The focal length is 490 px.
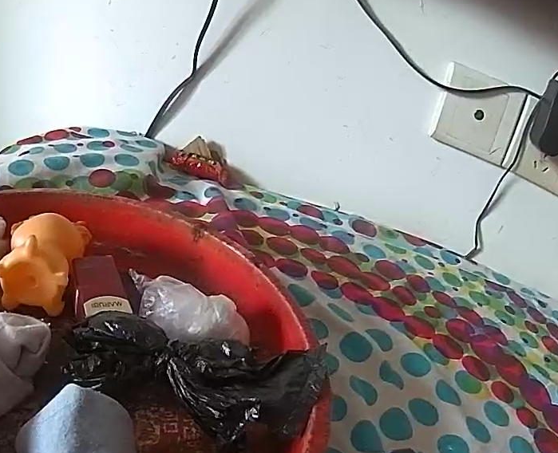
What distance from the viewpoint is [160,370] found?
24.1 cm

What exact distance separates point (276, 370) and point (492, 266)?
39.4cm

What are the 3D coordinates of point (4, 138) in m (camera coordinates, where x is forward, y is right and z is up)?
(0.594, -0.366, 0.135)

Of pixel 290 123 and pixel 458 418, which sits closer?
pixel 458 418

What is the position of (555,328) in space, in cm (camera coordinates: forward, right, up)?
(48.2, 31.5, -9.6)

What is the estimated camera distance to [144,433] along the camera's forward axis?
23.8 centimetres

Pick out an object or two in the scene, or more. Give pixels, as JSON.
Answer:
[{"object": "clear bag", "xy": [195, 309]}]

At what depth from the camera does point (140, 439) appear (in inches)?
9.20

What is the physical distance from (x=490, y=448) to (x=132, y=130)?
49.8cm

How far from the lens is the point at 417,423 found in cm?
30.2

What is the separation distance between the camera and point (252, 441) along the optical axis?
25.3cm

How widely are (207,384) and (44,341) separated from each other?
0.09 meters

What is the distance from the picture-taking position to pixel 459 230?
1.792 ft

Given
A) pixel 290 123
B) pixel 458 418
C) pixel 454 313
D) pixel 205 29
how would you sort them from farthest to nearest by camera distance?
pixel 290 123
pixel 205 29
pixel 454 313
pixel 458 418

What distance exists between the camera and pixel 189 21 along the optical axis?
50.1 cm

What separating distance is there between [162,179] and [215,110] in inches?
3.99

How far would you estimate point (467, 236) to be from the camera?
21.56 inches
